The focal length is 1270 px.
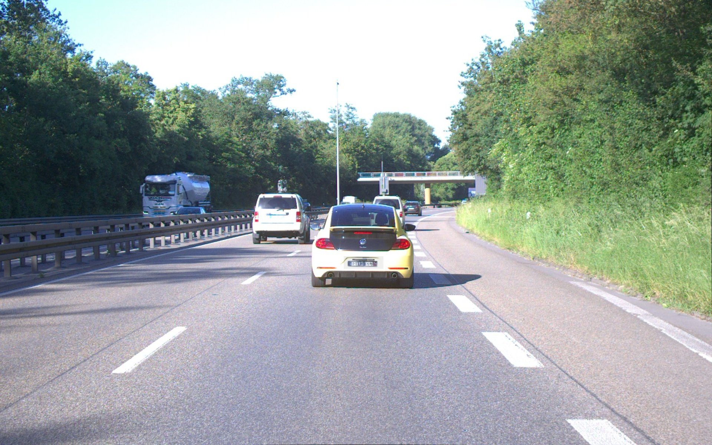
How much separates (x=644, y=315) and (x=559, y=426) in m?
8.86

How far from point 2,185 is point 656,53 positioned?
46676 mm

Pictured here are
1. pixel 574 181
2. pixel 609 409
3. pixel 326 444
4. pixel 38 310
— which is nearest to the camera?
pixel 326 444

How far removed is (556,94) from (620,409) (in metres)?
39.0

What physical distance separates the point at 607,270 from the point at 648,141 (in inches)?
560

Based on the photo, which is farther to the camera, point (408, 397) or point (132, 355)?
point (132, 355)

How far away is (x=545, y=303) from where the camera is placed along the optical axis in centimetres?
1886

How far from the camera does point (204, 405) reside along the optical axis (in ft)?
30.4

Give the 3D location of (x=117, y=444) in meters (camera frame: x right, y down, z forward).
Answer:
(-1.47, 1.40, 7.89)

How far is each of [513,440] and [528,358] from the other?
13.9ft

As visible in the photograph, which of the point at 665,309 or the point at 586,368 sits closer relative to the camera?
the point at 586,368

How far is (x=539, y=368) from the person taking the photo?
11.7 meters

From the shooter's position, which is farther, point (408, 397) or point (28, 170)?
point (28, 170)

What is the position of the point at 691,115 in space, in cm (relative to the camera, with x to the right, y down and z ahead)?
(1013, -304, 3810)

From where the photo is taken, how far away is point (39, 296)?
19.2 meters

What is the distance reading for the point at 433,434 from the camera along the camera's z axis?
8324 millimetres

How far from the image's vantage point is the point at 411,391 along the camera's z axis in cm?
1024

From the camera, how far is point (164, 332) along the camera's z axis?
1442 centimetres

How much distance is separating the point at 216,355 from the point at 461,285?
35.8 ft

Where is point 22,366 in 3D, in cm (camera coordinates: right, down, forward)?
(-297, 132, 1141)

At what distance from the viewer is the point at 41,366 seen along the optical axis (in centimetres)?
1137

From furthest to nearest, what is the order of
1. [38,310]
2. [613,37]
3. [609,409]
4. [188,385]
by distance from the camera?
[613,37]
[38,310]
[188,385]
[609,409]

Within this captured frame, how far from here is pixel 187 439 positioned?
803 cm
